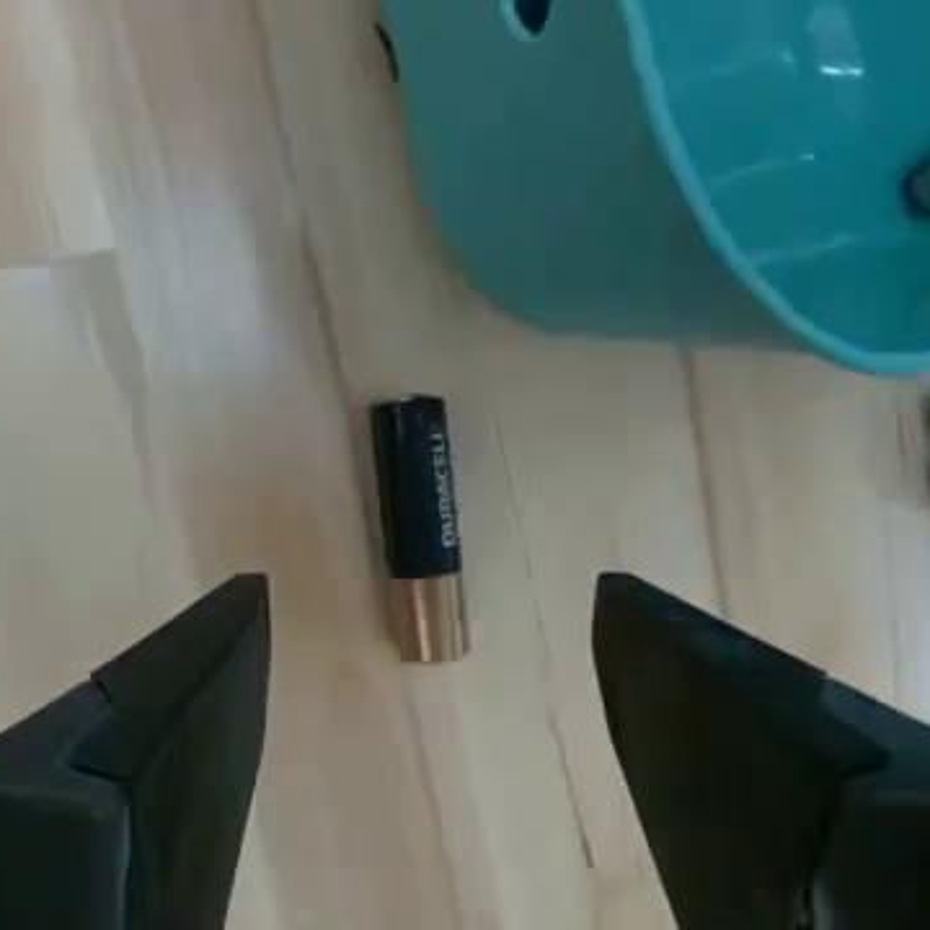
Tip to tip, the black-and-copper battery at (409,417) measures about 4.8 cm.
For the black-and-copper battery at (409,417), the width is 1.4 cm.
